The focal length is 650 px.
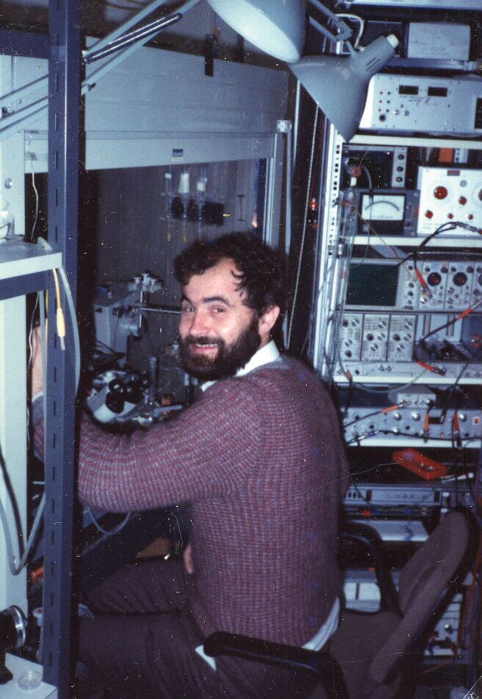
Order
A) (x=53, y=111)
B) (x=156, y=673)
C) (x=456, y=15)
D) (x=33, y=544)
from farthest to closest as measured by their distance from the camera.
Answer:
(x=456, y=15)
(x=156, y=673)
(x=33, y=544)
(x=53, y=111)

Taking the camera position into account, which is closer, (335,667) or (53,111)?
(53,111)

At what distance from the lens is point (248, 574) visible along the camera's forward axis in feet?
4.84

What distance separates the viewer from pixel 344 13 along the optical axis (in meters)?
2.03

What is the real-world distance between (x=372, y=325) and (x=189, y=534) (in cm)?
96

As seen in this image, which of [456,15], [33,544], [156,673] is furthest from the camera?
[456,15]

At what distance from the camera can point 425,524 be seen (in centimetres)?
248

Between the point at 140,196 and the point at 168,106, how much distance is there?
87 centimetres

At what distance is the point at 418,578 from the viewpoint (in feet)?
5.27

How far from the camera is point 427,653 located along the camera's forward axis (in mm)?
2498

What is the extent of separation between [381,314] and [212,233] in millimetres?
669

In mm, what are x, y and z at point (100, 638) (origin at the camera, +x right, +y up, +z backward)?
(-345, -709, -1594)

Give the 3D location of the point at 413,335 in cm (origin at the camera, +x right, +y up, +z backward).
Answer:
(63, 5, -236)

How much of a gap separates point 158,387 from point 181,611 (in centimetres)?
78

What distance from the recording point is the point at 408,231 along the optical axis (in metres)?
2.25

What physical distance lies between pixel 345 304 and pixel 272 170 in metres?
0.53

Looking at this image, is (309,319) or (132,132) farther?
(309,319)

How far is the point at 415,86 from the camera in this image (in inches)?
81.7

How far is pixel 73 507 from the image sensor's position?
1094mm

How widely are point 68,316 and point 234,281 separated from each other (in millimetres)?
734

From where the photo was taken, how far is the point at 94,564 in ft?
4.86

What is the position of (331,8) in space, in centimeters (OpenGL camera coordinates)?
(29, 109, -207)

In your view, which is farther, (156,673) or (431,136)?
(431,136)
